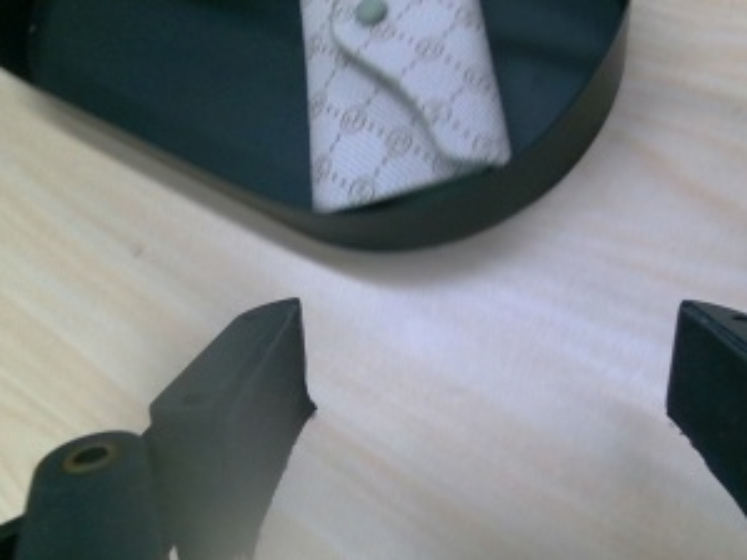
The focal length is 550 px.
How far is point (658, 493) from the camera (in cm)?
13.9
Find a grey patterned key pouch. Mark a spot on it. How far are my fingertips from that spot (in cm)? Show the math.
Where the fingertips would meet: pixel (481, 331), depth ≈ 11.2 cm
Grey patterned key pouch: pixel (405, 106), depth ≈ 16.3 cm
Ahead = object depth - fingertip depth = 16.3 - 11.2 = 5.1 cm
Right of the fingertips ≈ -1.9 cm
Down from the fingertips ≈ -6.5 cm
Total distance = √(ahead² + right² + down²) = √(5.1² + (-1.9)² + (-6.5)²) = 8.5 cm
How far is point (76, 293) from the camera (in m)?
0.206
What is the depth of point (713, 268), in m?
0.152
